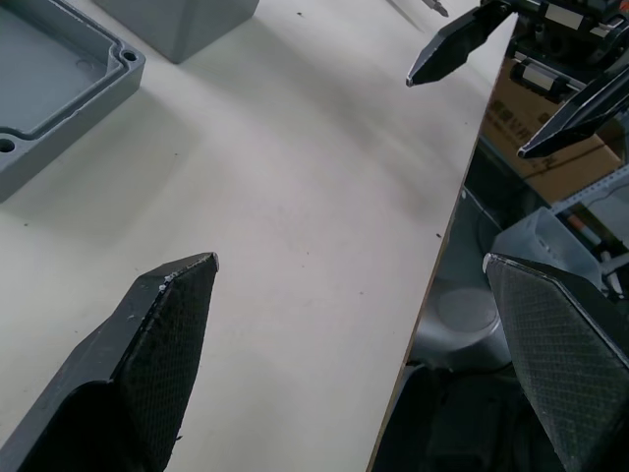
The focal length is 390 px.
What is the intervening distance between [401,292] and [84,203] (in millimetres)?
136

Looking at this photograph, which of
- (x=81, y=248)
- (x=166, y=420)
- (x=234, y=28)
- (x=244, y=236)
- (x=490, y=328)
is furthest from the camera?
(x=490, y=328)

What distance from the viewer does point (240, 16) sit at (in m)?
0.216

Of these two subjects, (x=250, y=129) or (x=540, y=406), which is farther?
(x=250, y=129)

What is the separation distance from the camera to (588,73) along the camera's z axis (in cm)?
21.6

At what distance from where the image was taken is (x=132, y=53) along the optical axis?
0.154 meters

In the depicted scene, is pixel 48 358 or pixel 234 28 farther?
pixel 234 28

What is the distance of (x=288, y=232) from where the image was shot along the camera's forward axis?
16.7cm

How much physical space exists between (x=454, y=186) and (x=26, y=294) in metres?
0.226

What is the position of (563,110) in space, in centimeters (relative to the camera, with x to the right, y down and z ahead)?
(13.1, -6.5, 20.2)

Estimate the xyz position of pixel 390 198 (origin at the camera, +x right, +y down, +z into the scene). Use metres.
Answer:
(0.042, -0.020, 0.214)

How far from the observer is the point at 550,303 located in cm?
7.4

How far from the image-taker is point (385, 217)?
0.205 meters

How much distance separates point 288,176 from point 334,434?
110mm

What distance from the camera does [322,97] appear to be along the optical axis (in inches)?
8.86

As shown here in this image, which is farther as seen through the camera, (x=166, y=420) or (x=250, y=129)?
(x=250, y=129)

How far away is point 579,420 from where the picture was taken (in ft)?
0.212

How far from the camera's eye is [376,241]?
0.193 m

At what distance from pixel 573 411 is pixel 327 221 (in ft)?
0.421

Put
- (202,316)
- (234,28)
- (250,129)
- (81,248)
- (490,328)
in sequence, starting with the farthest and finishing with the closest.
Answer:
(490,328)
(234,28)
(250,129)
(81,248)
(202,316)

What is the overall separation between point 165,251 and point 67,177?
4.1 centimetres

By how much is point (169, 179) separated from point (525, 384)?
13.3 cm

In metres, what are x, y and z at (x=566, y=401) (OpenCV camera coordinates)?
(0.045, 0.030, 0.068)
